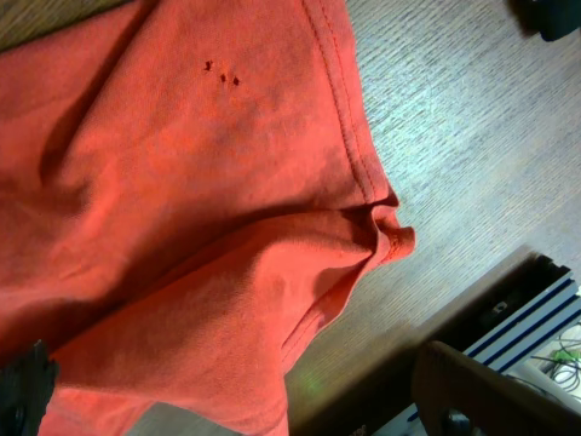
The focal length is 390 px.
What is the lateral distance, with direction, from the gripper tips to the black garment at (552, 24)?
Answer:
15.8 cm right
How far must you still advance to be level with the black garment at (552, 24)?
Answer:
14.4 cm
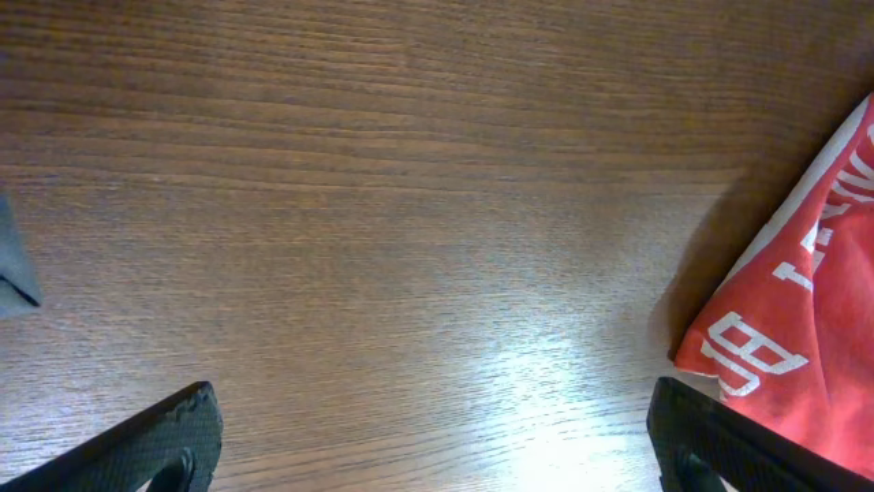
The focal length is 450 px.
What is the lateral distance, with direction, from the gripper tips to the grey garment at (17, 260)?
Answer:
11.1 cm left
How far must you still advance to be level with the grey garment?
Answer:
3.2 cm
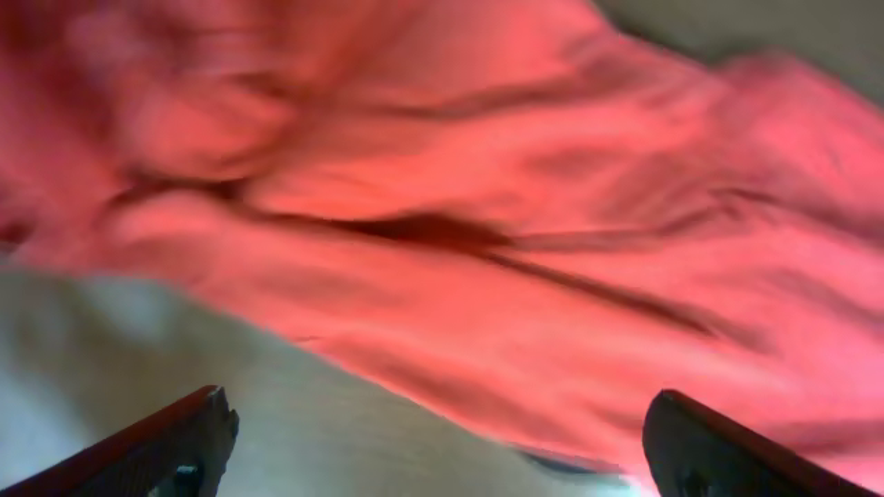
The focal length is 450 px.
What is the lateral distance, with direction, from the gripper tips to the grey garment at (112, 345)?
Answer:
20.8 cm left
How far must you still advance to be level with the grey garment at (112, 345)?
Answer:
15.8 cm
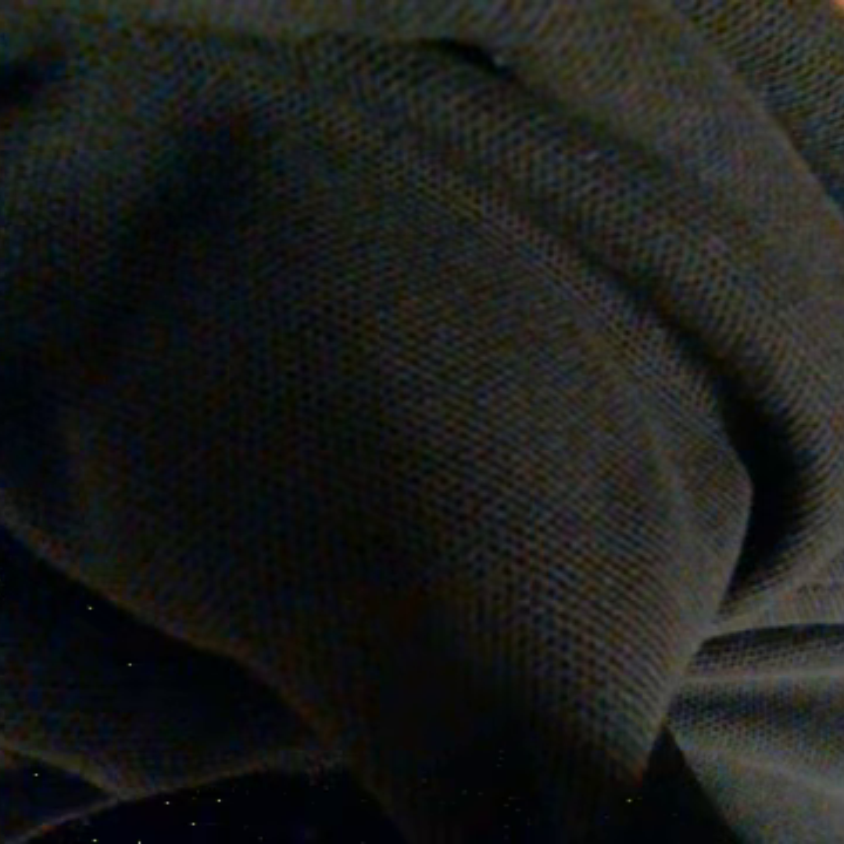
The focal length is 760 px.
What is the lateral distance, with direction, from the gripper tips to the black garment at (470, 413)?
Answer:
0.6 cm left
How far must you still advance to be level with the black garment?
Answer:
0.5 cm
